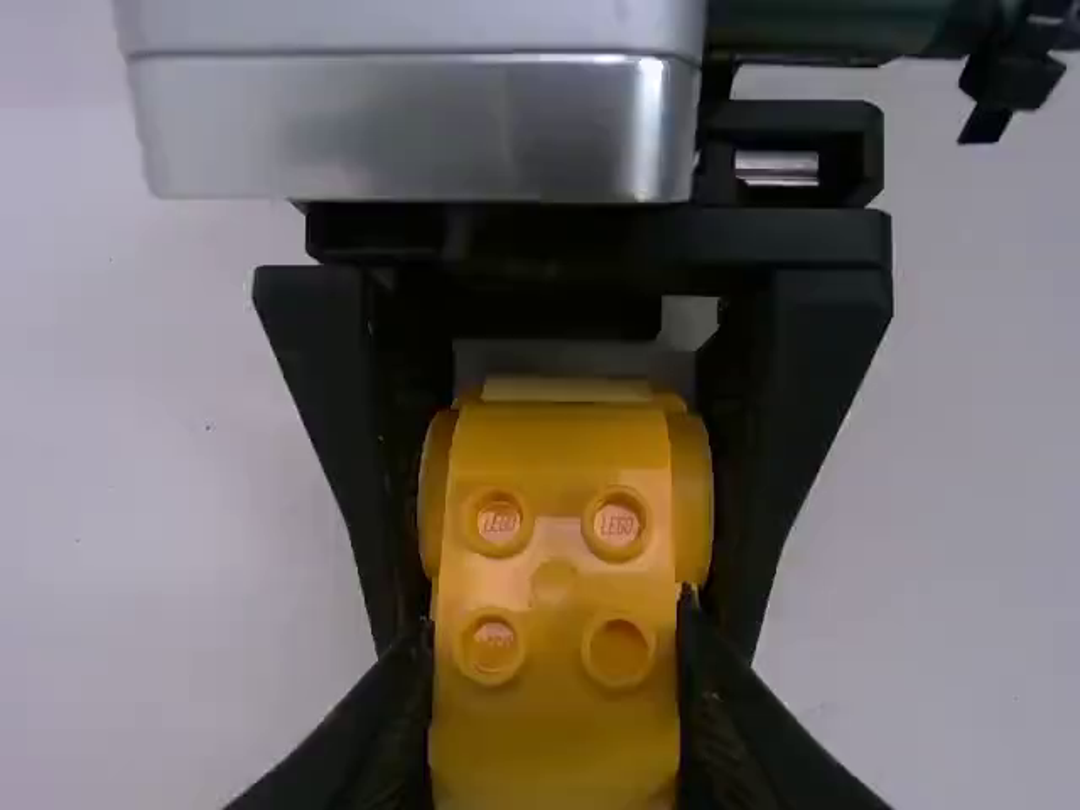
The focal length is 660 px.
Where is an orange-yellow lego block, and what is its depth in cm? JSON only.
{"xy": [567, 490], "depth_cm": 9.1}
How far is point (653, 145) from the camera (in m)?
0.06
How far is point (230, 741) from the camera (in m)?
0.13
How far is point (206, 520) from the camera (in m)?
0.15
